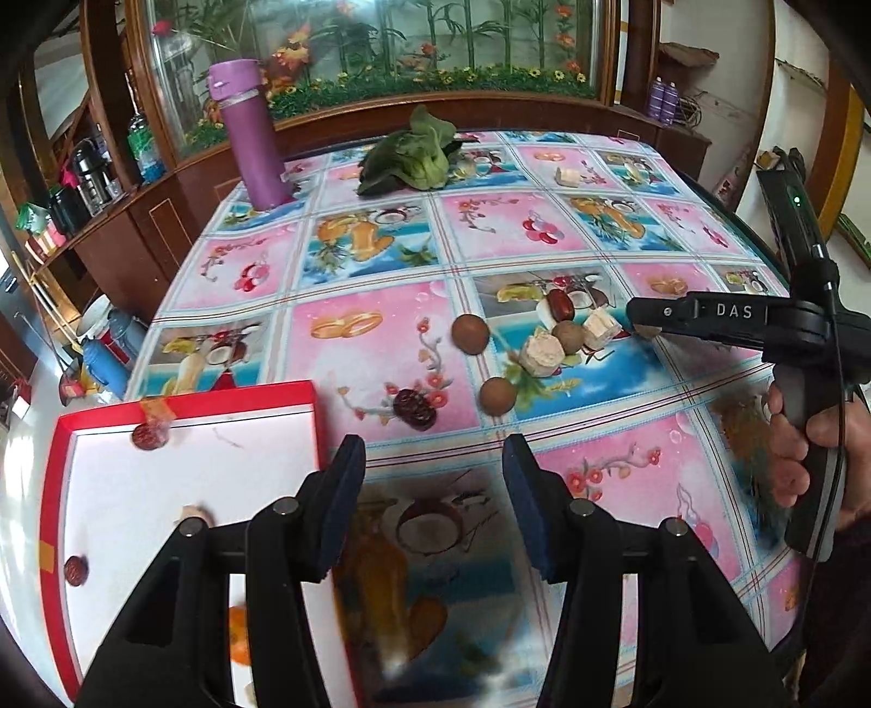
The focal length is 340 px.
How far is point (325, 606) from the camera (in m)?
0.125
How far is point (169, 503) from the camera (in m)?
0.148
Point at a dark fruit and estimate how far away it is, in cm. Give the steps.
Position in the image: (412, 409)
Edges: (397, 393), (431, 427)
Span in pixels = sqrt((431 - 397)**2 + (427 - 393)**2) = 48 px
True span ~ 2.6 cm
Distance = focal length * true span / span in pixels = 340 * 2.6 / 48 = 18.4 cm
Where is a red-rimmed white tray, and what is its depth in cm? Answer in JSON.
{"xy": [240, 448], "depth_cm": 17.7}
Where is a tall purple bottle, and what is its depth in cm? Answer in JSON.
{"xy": [246, 128], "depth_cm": 28.8}
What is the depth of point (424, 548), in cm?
14.8
